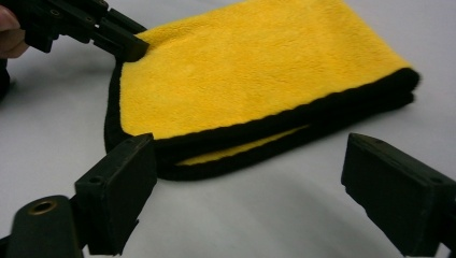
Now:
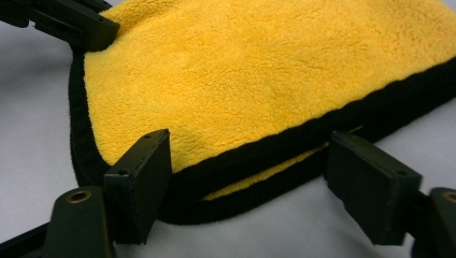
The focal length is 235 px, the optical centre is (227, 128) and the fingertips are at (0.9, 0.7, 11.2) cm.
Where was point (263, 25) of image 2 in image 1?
[251, 49]
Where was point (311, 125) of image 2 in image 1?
[269, 119]
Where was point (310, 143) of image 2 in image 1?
[263, 132]
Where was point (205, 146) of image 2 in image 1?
[192, 126]
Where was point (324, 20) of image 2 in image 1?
[296, 48]
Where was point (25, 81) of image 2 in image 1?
[81, 78]
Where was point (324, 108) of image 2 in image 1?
[280, 108]
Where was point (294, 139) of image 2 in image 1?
[254, 127]
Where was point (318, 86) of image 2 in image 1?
[280, 94]
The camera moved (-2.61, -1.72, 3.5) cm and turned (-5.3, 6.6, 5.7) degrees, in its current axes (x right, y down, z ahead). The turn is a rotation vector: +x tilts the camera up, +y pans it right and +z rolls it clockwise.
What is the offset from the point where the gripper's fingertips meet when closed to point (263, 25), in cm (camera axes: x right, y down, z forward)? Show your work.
In image 1: (251, 49)
Lens distortion: small
Corrected for the turn = (251, 49) rotated by (5.3, -6.6, -5.7) degrees = (215, 24)
Parallax in x = 215 − 263 = -48 px
Pixels from centre = 215 − 227 = -12 px
Depth = (focal length × move right − pixels from centre × move ahead) ÷ parallax = (235 × (-2.61) − (-12) × 3.5) ÷ (-48) = (-613.35 − (-42)) ÷ (-48) = -571.35 ÷ (-48) = 11.9 cm
Right of the camera = (x − centre x) × depth ÷ focal length = (263 − 227) × 11.9 ÷ 235 = 1.8 cm
Down from the camera = (y − centre y) × depth ÷ focal length = (25 − 128) × 11.9 ÷ 235 = -5.2 cm
Offset = (right, down, depth) − fingertips = (1.8, -5.2, 11.9) − (0.9, 0.7, 11.2) = (0.9, -5.9, 0.7) cm
Between the fingers? no
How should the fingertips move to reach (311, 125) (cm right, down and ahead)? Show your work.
In image 1: (269, 119)
Lens distortion: small
Corrected for the turn = (269, 119) rotated by (5.3, -6.6, -5.7) degrees = (240, 95)
Parallax in x = 240 − 311 = -71 px
Pixels from centre = 240 − 227 = 13 px
Depth = (focal length × move right − pixels from centre × move ahead) ÷ parallax = (235 × (-2.61) − 13 × 3.5) ÷ (-71) = (-613.35 − 45.5) ÷ (-71) = -658.85 ÷ (-71) = 9.3 cm
Right of the camera = (x − centre x) × depth ÷ focal length = (311 − 227) × 9.3 ÷ 235 = 3.3 cm
Down from the camera = (y − centre y) × depth ÷ focal length = (125 − 128) × 9.3 ÷ 235 = -0.1 cm
Offset = (right, down, depth) − fingertips = (3.3, -0.1, 9.3) − (0.9, 0.7, 11.2) = (2.4, -0.8, -1.9) cm
Between the fingers? maybe
